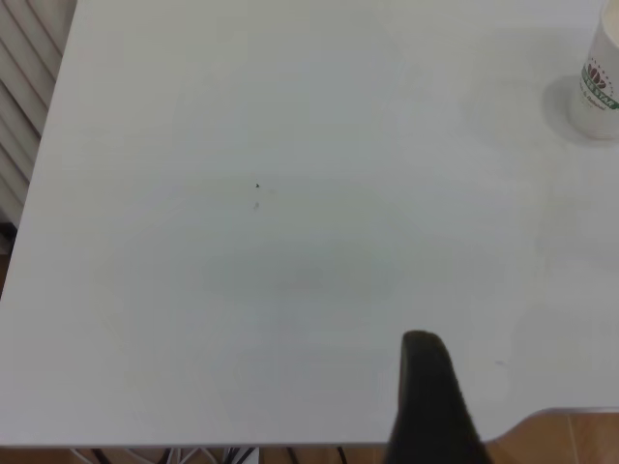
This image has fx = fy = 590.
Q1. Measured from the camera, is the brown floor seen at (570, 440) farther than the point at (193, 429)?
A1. yes

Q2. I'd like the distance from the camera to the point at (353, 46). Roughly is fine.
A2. Its depth is about 0.64 m.

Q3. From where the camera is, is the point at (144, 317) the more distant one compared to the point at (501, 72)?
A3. no

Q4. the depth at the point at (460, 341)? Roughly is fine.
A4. Looks like 0.49 m.

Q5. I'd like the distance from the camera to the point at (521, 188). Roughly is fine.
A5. About 0.56 m.

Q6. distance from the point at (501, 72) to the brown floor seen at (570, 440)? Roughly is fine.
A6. My estimate is 0.92 m.

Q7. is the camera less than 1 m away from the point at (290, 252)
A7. yes

